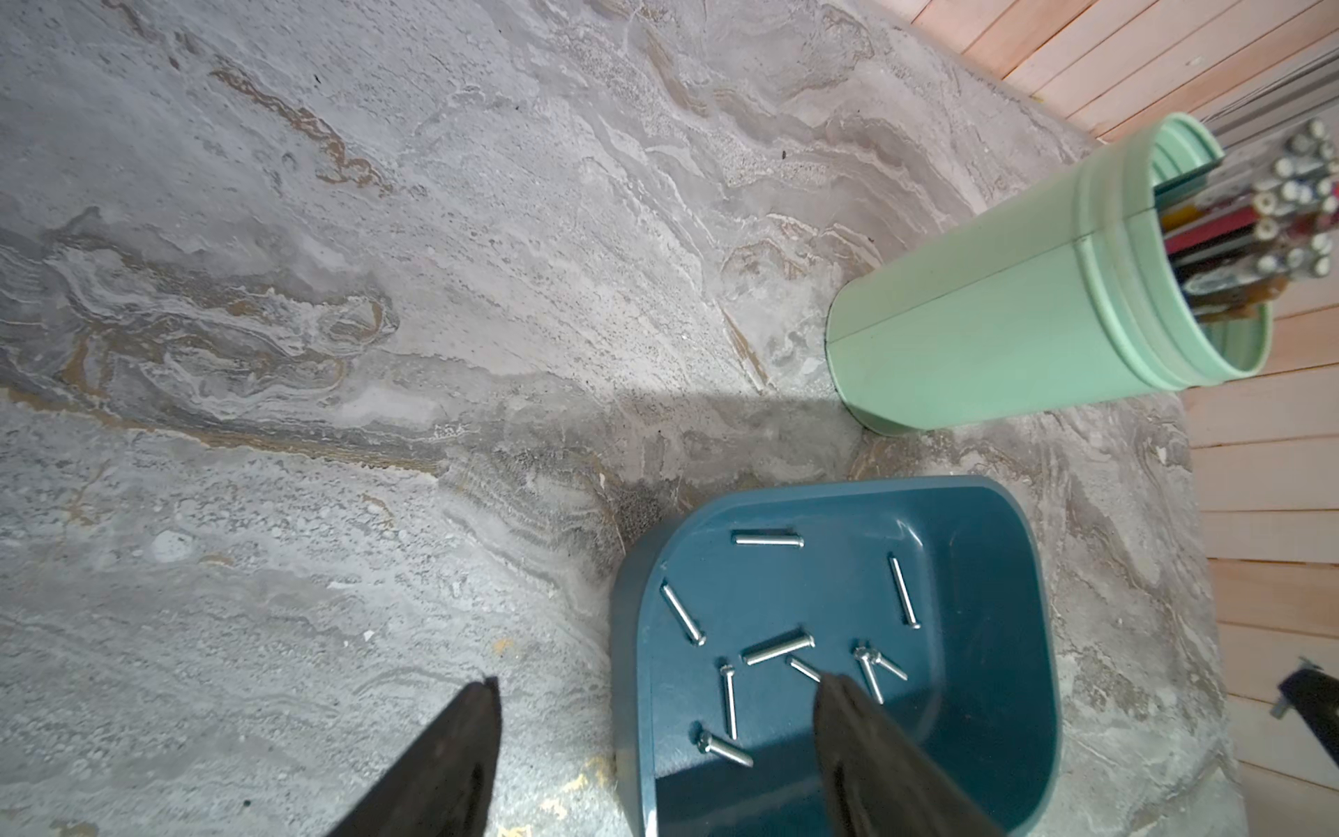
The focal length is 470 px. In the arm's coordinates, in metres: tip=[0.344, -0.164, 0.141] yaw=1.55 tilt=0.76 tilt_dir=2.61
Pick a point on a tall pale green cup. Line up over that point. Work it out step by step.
Tall pale green cup: pixel (1034, 312)
Spot straight below the gripper: (537, 599)
Gap right in the image ~ 0.175 m
Gap up in the image ~ 0.111 m
Image right, in the arm's axes = (cos(yaw), sin(yaw)) = (cos(1.55), sin(1.55)) = (0.021, 1.000)
Image up, in the arm's axes = (-sin(yaw), cos(yaw)) = (-1.000, 0.021)
Move = gap right * image right + gap up * image up = 0.175 * (0.021, 1.000) + 0.111 * (-1.000, 0.021) = (-0.107, 0.177) m
Target = tip + move = (0.344, -0.164) + (-0.107, 0.177) = (0.237, 0.013) m
Length of the move = sqrt((-0.107)**2 + 0.177**2) = 0.207 m
Lined up already (within 0.02 m)? 0.207 >= 0.02, so no
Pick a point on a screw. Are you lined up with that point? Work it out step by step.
Screw: pixel (708, 742)
Spot straight below the gripper: (537, 599)
Gap right in the image ~ 0.083 m
Gap up in the image ~ -0.066 m
Image right, in the arm's axes = (cos(yaw), sin(yaw)) = (cos(1.55), sin(1.55)) = (0.021, 1.000)
Image up, in the arm's axes = (-sin(yaw), cos(yaw)) = (-1.000, 0.021)
Move = gap right * image right + gap up * image up = 0.083 * (0.021, 1.000) + (-0.066) * (-1.000, 0.021) = (0.068, 0.082) m
Target = tip + move = (0.344, -0.164) + (0.068, 0.082) = (0.412, -0.082) m
Length of the move = sqrt(0.068**2 + 0.082**2) = 0.107 m
Lined up (within 0.02 m)? 0.107 >= 0.02, so no
